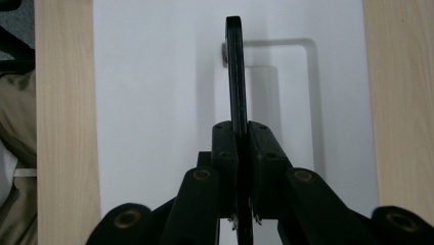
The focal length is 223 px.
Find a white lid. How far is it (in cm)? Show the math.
Location: (154, 102)
Opposite edges: (96, 108), (371, 108)
Size in the image = 371 - 96 = 275 px
Physical size ~ 34.9 cm
Distance from the camera = focal length * physical size / size in the image = 223 * 34.9 / 275 = 28.3 cm
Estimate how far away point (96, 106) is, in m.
0.28
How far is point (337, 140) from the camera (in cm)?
27.7
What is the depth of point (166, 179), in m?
0.28
